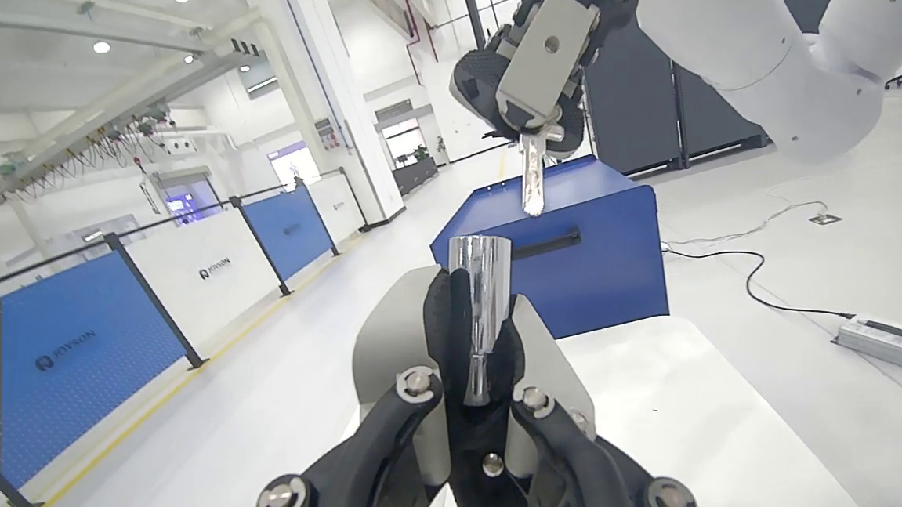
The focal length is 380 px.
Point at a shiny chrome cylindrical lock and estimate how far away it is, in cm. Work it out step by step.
Pixel: (486, 256)
Edge pixels: (479, 236), (479, 406)
Size in the image = 406 - 236 = 170 px
Actual size: about 5.0 cm
Depth = focal length * actual size / size in the image = 380 * 5.0 / 170 = 11.2 cm
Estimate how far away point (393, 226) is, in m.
6.148
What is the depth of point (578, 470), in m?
0.072
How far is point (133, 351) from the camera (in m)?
2.562
